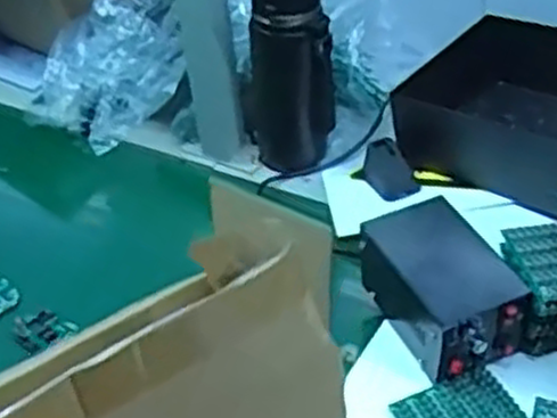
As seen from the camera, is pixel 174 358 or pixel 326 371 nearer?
pixel 174 358

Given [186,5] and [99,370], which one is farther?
[186,5]

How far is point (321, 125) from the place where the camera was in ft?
2.970

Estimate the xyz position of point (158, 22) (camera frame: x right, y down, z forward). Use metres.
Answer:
(-0.141, -0.220, 1.038)

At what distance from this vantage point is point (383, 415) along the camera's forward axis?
645 mm

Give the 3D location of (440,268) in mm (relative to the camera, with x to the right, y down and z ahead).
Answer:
(130, 48, 691)

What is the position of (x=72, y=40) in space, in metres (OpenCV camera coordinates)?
(-0.239, -0.195, 1.021)

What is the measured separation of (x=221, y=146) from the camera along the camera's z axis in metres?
0.957

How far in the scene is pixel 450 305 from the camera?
65.2cm

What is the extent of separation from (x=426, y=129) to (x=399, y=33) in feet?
0.733

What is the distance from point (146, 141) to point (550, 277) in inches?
19.32

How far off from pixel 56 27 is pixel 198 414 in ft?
2.506

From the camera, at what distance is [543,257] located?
694 mm

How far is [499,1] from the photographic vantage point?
0.979 meters

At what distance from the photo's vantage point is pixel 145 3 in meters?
1.059

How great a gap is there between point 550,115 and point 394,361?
1.310 feet

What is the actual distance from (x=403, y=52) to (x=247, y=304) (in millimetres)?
710

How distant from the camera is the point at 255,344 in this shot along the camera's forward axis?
0.428 m

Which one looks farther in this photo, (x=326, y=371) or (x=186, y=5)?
(x=186, y=5)

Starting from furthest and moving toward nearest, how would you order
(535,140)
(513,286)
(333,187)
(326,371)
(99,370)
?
(333,187) > (535,140) > (513,286) > (326,371) > (99,370)

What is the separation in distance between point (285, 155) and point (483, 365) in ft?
1.166

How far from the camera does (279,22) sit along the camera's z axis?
83.5 centimetres

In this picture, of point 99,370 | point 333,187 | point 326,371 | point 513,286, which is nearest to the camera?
point 99,370
